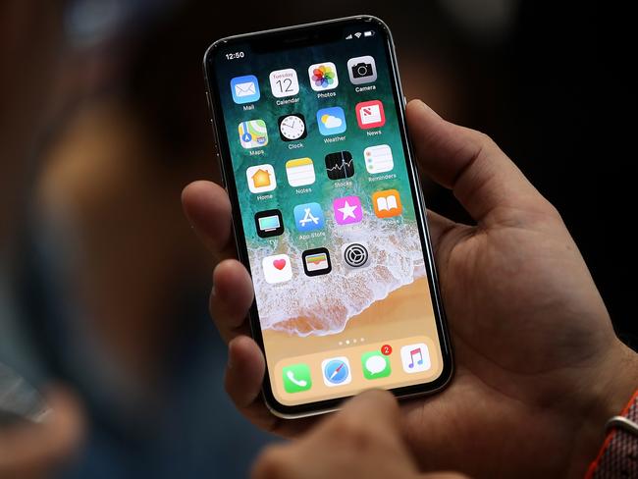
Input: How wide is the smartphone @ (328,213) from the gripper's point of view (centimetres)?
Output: 7.0 centimetres or so.
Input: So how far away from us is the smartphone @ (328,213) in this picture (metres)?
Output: Somewhere near 0.402 metres.
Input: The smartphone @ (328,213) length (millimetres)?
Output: Probably 140 millimetres.
